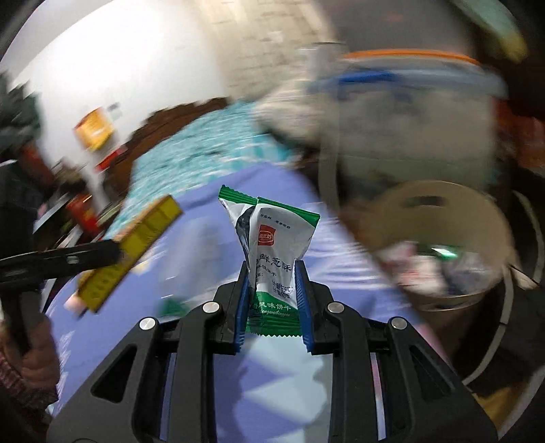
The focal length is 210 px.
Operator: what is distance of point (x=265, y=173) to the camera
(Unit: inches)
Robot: Looks like 20.1 in.
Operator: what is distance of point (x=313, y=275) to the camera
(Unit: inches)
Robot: Looks like 8.1 in.
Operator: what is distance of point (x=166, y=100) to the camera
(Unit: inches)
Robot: Looks like 71.2 in.
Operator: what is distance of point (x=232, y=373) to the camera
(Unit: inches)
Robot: Looks like 5.9 in.
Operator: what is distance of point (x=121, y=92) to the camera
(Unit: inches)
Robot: Looks like 58.9 in.
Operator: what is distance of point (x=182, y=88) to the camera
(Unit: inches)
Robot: Looks like 72.7 in.
